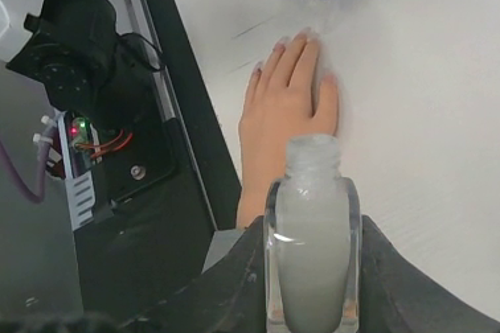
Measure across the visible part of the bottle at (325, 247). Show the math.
Physical size ~ 2.1 cm
Opposite edges: (266, 247), (359, 247)
Size in the image = 359 - 266 = 93 px
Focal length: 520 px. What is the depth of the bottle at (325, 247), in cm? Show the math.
Depth = focal length * physical size / size in the image = 520 * 2.1 / 93 = 11.7 cm
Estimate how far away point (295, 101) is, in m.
0.440
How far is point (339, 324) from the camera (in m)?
0.118
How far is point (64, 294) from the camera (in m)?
0.452
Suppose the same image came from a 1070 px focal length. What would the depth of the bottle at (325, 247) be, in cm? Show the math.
Depth = focal length * physical size / size in the image = 1070 * 2.1 / 93 = 24.2 cm
